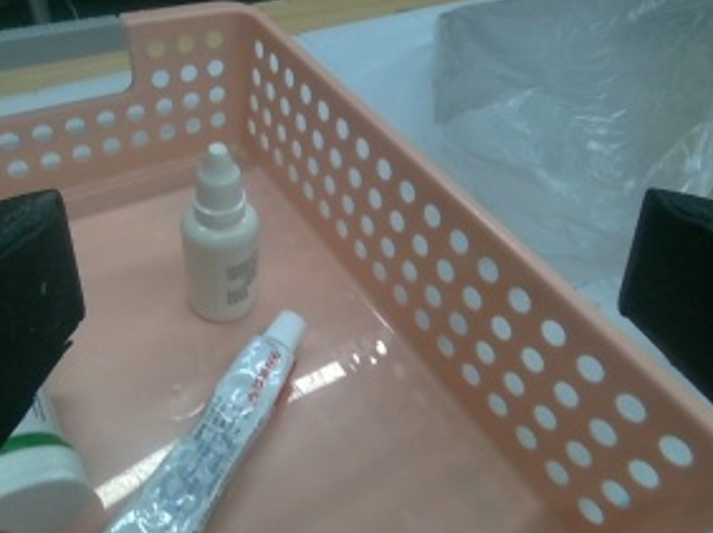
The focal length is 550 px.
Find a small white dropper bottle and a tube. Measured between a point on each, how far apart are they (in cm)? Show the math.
Small white dropper bottle: pixel (218, 238), depth ≈ 20.8 cm
Tube: pixel (223, 433), depth ≈ 19.4 cm
Difference in the image plane ≈ 6.9 cm
Depth difference = 20.8 - 19.4 = 1.4 cm
Total distance = √(difference in the image plane² + depth difference²) = √(6.9² + 1.4²) = 7.0 cm
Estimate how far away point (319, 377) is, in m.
0.231
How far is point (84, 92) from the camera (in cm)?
35.8
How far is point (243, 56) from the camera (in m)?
0.287
